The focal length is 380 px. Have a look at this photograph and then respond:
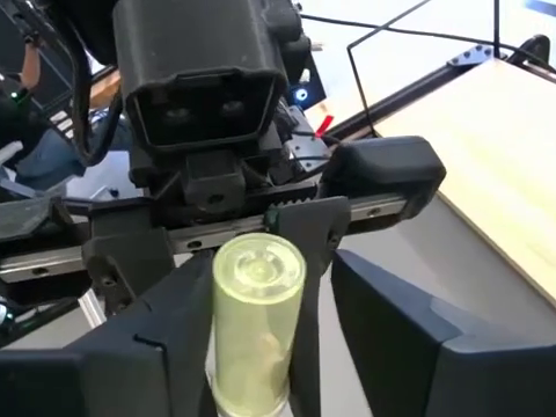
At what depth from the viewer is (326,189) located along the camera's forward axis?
0.563ft

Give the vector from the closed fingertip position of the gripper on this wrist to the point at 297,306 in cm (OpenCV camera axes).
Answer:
(0.3, 0.6, -1.3)

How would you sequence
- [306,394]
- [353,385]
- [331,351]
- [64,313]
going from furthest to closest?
[64,313] → [331,351] → [353,385] → [306,394]

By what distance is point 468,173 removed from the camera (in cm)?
46.2

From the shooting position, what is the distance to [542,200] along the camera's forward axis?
1.328ft

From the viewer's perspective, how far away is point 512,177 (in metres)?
0.435

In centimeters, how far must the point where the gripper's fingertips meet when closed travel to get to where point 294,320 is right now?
1.5

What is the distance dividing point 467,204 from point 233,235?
363 mm

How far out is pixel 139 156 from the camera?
0.141 m

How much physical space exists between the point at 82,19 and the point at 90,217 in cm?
8.1

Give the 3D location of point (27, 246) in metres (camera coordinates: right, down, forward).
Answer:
(-0.093, 0.014, 0.132)

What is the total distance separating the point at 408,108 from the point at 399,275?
25.6cm

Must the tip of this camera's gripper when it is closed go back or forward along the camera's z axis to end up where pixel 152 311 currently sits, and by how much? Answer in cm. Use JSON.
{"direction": "back", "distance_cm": 4.0}

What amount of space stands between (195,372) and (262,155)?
8.7 centimetres

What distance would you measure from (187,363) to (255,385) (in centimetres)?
3.8

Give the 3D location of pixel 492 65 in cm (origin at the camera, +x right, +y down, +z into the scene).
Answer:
(30.3, -20.3, 55.9)

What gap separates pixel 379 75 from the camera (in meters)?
0.735

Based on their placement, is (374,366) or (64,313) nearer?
(374,366)

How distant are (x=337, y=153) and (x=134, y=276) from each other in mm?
94

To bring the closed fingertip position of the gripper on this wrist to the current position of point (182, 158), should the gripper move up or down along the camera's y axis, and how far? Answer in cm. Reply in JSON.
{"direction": "up", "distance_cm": 3.7}

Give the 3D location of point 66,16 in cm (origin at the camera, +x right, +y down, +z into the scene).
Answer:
(-8.5, -7.7, 14.5)

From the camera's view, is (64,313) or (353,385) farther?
(64,313)

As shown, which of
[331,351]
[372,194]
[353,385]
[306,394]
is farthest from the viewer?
[331,351]

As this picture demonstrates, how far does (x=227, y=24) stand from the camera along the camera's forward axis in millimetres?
109

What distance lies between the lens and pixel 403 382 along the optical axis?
7.1 cm

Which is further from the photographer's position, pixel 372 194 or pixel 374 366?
pixel 372 194

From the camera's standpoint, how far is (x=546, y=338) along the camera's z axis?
36.9 centimetres
